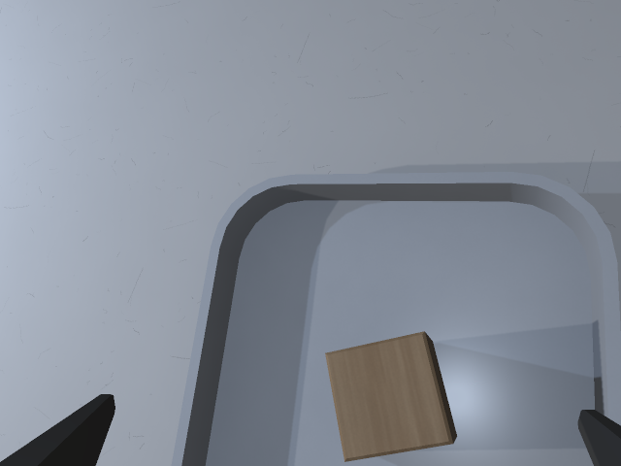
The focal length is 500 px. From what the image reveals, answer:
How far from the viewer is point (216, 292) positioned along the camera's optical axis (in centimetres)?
25.7

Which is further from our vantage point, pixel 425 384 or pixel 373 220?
pixel 373 220

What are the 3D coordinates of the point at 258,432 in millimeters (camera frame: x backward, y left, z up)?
(-247, 26, -98)

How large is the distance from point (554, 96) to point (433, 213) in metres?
0.086

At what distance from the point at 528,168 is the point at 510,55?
66 mm

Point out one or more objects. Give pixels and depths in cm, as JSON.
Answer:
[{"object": "cube", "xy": [390, 397], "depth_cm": 19.4}, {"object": "tray", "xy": [395, 273], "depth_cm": 25.0}]

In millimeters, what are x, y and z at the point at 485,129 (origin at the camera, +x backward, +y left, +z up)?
(-261, -91, 54)

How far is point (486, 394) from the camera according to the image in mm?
221

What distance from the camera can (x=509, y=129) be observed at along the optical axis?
25.7 centimetres

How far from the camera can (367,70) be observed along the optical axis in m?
0.294

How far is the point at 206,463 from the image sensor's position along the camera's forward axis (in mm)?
250

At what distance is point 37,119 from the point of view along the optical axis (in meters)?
0.367

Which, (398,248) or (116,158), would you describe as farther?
(116,158)

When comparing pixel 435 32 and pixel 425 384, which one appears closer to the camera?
pixel 425 384

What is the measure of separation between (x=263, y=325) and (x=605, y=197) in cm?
17.7

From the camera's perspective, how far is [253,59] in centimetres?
32.2

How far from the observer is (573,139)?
24.6 cm

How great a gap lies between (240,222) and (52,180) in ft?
0.528
